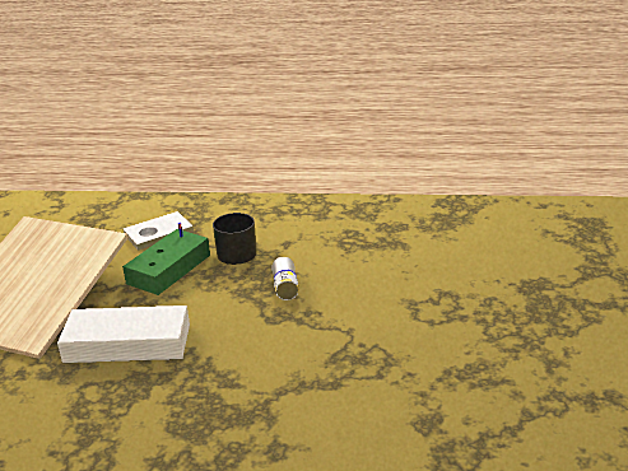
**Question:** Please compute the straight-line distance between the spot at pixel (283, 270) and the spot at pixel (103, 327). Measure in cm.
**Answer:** 20 centimetres

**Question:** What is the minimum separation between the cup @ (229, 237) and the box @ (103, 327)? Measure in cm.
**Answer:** 12 centimetres

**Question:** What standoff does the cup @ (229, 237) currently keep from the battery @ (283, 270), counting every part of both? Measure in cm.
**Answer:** 5 centimetres

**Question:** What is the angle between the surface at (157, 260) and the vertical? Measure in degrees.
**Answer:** 88 deg

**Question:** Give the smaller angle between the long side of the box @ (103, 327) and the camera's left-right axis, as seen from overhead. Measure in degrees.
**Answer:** 0 deg

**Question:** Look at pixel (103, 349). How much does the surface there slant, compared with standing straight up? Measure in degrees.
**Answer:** 0 deg

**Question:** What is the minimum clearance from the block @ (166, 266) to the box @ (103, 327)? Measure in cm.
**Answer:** 6 centimetres

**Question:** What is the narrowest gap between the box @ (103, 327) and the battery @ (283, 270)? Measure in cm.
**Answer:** 10 centimetres

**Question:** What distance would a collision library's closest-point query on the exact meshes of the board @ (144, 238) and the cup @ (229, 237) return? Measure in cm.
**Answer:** 6 centimetres

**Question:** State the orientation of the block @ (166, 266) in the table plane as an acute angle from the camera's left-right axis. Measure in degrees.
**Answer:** 59 deg

